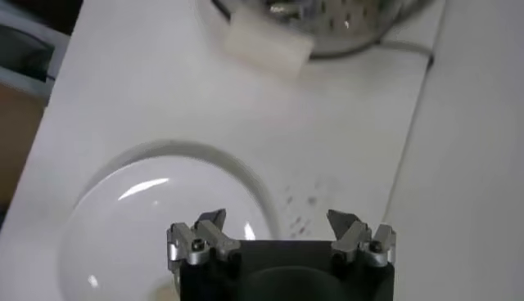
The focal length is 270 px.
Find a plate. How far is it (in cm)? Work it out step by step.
Pixel: (159, 191)
Opposite edges: (60, 288), (235, 177)
Size in pixels = √((235 - 60)² + (288 - 177)²) = 207 px
True size ≈ 30.6 cm
Distance = focal length × true size / size in pixels = 270 × 30.6 / 207 = 39.9 cm
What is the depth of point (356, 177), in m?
0.500
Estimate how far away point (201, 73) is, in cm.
44.5
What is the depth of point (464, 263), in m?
0.547
